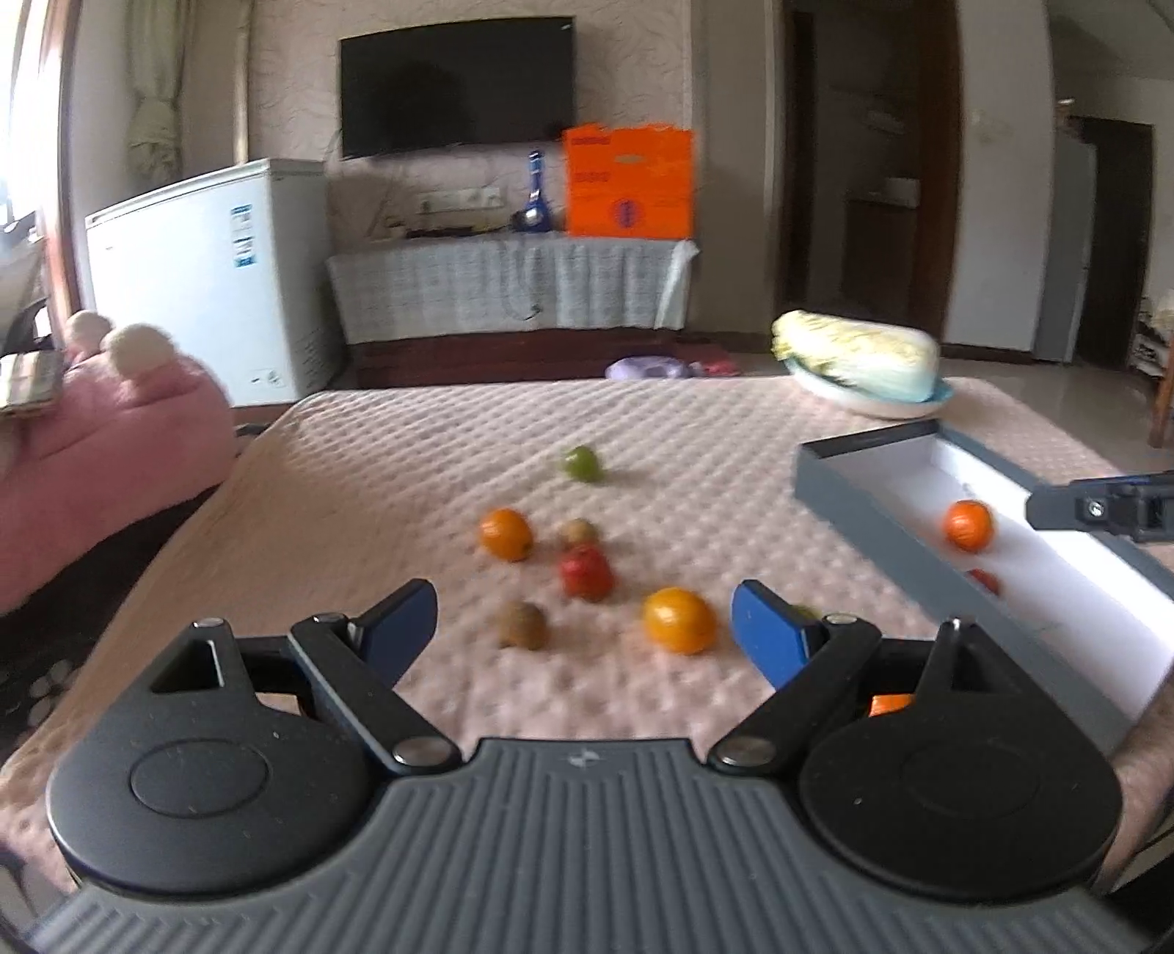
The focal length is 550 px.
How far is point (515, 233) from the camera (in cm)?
181.5
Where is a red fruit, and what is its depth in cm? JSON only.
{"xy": [587, 573], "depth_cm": 29.1}
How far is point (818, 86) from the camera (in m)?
2.696
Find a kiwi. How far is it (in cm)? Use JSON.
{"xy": [522, 625], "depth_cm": 25.9}
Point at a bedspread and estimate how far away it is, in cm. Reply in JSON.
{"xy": [441, 440], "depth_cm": 47.5}
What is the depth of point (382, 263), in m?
1.657
